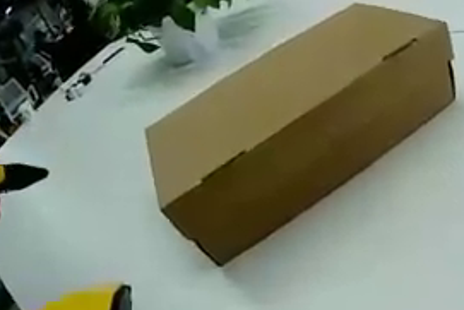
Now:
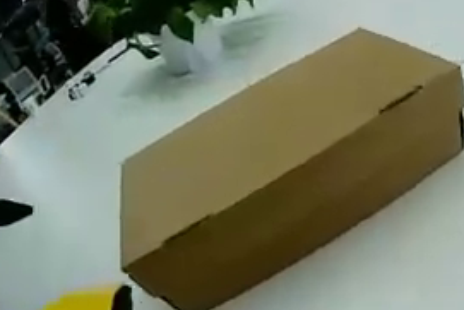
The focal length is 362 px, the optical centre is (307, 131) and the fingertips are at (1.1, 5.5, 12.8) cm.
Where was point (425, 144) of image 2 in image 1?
[420, 94]
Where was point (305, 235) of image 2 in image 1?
[318, 180]
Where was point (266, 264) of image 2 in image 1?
[284, 210]
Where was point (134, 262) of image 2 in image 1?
[172, 203]
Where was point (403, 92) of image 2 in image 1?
[400, 44]
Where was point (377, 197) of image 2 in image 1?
[379, 143]
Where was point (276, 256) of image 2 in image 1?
[293, 201]
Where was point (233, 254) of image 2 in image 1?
[260, 193]
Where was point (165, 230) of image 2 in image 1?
[200, 172]
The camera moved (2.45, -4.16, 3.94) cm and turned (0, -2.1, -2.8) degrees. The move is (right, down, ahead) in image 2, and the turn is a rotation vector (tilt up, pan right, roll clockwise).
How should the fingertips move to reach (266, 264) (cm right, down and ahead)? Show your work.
Match in image 1: (284, 210)
Lens distortion: too large to triangulate
Depth ≈ 27.2 cm
Right of the camera ≈ -3.3 cm
Down from the camera ≈ 10.6 cm
Offset = (right, down, depth) − fingertips = (-3.3, 10.6, 27.2) − (1.1, 5.5, 12.8) = (-4.4, 5.1, 14.4) cm
Is that point where the fingertips would close? no
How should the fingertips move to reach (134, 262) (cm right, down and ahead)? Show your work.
Match in image 1: (172, 203)
Lens distortion: too large to triangulate
Depth ≈ 21.8 cm
Right of the camera ≈ -12.0 cm
Down from the camera ≈ 9.1 cm
Offset = (right, down, depth) − fingertips = (-12.0, 9.1, 21.8) − (1.1, 5.5, 12.8) = (-13.1, 3.6, 9.0) cm
Is that point where the fingertips would close? no
